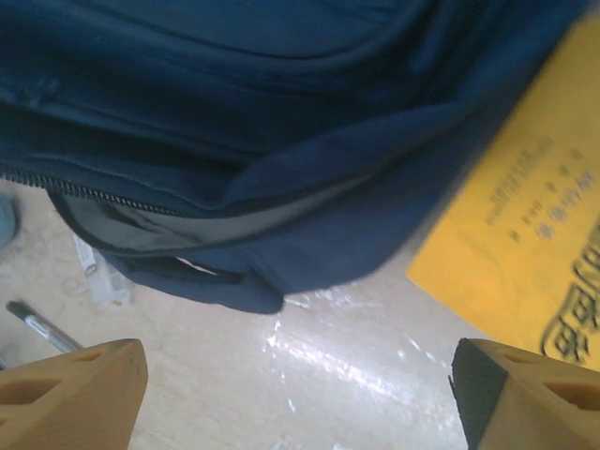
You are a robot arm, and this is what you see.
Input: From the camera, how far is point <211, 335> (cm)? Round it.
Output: 28 centimeters
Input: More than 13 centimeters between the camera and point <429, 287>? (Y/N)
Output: Y
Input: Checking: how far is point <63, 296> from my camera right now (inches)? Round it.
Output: 15 inches
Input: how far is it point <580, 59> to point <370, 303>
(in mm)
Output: 156 millimeters
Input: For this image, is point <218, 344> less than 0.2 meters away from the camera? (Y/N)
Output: N
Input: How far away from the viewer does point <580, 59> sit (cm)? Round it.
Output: 16 centimeters
